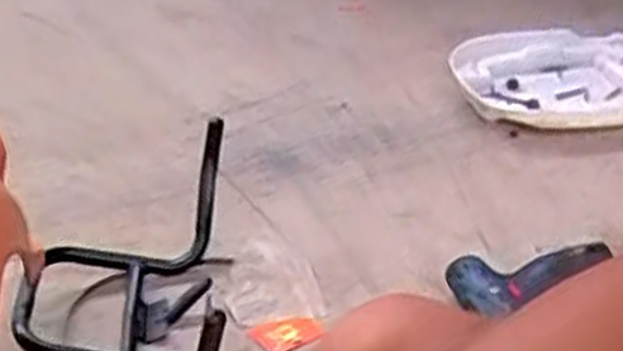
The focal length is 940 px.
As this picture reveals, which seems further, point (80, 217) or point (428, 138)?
point (428, 138)

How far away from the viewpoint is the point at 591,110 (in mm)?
1448

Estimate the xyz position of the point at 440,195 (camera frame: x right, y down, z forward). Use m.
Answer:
(0.170, 0.027, 1.244)

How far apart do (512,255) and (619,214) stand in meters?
0.170

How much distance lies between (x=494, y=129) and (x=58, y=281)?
682 mm

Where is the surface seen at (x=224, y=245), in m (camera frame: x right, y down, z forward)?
(-0.105, 0.085, 1.138)

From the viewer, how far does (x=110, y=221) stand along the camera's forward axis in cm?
118.5

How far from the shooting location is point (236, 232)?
1167 millimetres

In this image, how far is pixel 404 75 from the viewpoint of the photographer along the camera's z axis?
1624mm

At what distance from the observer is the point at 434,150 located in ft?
4.484

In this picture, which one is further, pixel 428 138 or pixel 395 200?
pixel 428 138

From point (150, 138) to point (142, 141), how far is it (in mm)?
13

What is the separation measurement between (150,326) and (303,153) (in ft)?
1.377

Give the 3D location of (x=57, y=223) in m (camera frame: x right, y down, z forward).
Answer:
(-0.324, 0.061, 1.197)

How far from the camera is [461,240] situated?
3.831ft

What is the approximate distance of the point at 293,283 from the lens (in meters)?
1.095

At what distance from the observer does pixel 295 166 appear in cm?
131.1

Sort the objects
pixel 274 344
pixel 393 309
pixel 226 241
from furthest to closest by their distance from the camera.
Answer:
pixel 226 241 → pixel 274 344 → pixel 393 309

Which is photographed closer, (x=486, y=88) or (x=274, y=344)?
(x=274, y=344)

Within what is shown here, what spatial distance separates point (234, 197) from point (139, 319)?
28.0 cm

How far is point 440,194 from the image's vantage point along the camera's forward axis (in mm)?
1249

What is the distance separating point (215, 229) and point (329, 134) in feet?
1.062

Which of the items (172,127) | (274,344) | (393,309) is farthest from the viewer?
(172,127)
